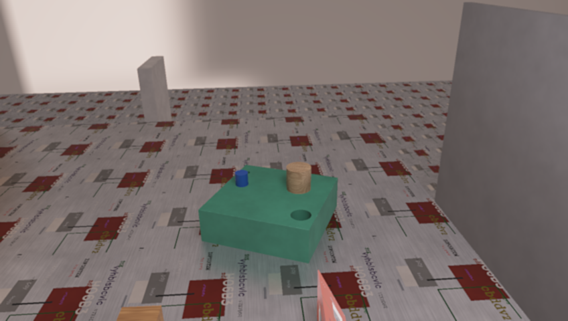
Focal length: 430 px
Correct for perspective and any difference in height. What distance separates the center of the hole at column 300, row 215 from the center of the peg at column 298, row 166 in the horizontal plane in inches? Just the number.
3

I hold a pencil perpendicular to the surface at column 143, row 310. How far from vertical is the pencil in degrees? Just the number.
0

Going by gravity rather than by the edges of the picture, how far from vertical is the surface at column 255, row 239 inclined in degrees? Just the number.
0

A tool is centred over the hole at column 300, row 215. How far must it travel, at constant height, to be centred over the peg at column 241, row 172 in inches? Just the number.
5

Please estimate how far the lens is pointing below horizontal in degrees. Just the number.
24

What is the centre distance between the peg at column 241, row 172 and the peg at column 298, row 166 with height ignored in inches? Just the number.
4

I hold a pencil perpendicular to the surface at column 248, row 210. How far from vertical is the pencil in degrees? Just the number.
0

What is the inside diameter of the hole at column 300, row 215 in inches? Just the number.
1

